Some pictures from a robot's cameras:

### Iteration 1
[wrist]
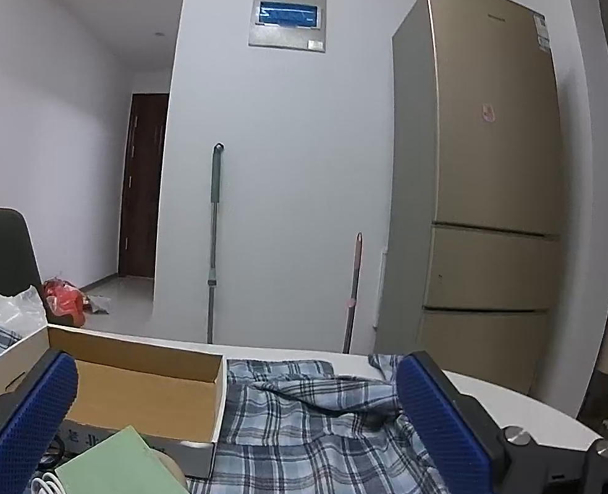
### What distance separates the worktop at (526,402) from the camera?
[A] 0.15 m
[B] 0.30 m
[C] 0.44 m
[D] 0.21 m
[C] 0.44 m

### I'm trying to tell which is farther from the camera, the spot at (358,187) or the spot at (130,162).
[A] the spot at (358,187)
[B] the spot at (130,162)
[B] the spot at (130,162)


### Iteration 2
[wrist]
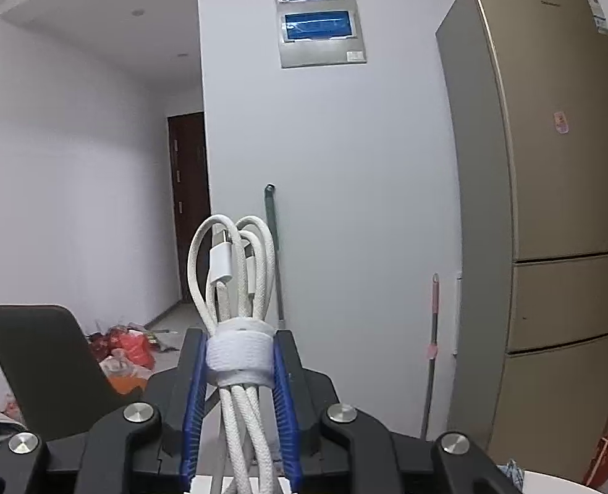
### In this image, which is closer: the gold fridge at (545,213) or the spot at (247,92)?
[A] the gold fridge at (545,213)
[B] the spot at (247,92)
[A] the gold fridge at (545,213)

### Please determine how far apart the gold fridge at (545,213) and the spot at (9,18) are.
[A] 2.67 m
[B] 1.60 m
[A] 2.67 m

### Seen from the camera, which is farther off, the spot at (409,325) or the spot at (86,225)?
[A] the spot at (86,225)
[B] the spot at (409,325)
[A] the spot at (86,225)

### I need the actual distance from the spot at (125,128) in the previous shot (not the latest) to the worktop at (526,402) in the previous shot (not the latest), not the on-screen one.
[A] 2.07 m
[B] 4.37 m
[B] 4.37 m

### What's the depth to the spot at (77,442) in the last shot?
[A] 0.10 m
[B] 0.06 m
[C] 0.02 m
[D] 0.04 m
[B] 0.06 m

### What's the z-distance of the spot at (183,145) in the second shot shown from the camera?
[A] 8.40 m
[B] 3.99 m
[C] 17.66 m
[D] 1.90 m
[B] 3.99 m

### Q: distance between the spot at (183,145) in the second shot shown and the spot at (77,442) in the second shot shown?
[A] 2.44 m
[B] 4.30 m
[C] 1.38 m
[B] 4.30 m

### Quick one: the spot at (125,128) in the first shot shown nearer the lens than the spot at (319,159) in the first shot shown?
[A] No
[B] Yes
[A] No

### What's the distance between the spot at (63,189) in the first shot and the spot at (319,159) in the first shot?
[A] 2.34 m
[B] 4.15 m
[A] 2.34 m

